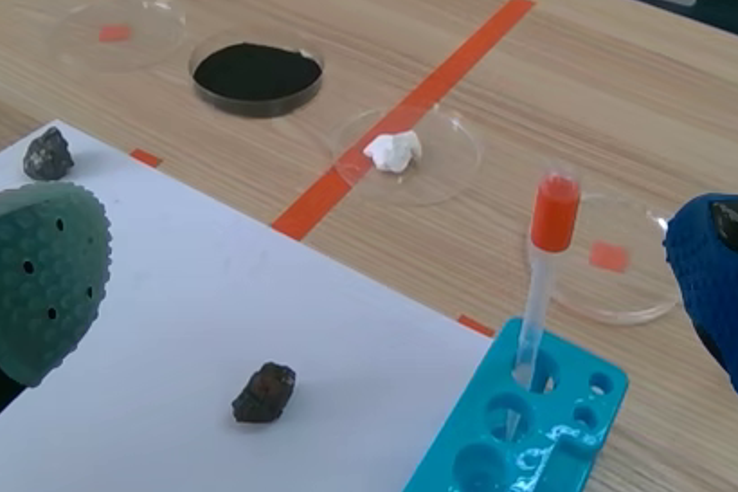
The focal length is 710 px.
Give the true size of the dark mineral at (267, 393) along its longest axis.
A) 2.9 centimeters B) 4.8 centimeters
A
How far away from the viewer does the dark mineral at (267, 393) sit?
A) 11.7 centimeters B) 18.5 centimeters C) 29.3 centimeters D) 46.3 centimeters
C
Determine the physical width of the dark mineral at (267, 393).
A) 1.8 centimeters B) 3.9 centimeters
A
